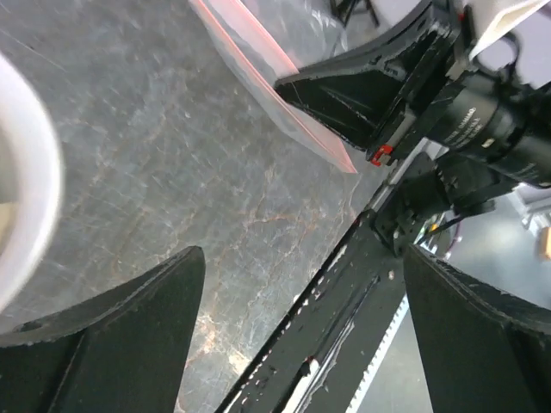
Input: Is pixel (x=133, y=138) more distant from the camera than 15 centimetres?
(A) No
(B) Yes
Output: (B)
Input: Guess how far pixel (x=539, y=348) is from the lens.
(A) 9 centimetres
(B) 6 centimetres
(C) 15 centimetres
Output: (B)
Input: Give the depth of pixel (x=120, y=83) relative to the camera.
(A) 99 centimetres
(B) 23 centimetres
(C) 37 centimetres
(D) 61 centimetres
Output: (C)
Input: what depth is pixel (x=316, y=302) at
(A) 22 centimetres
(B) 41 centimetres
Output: (B)
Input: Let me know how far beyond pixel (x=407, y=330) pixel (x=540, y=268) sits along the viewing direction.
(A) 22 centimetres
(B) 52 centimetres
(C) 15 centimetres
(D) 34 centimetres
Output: (A)
